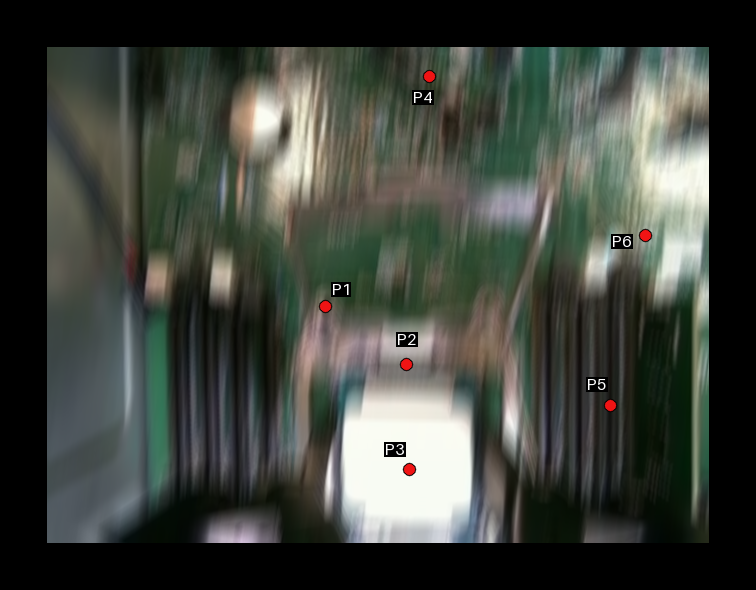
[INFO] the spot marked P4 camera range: 160 mm
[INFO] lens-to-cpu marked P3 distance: 149 mm
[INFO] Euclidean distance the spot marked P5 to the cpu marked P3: 71 mm
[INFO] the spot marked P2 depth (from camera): 155 mm
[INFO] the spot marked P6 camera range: 161 mm
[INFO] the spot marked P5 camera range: 157 mm
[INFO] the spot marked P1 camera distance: 161 mm
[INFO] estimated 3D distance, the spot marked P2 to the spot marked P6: 92 mm
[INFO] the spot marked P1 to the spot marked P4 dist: 86 mm
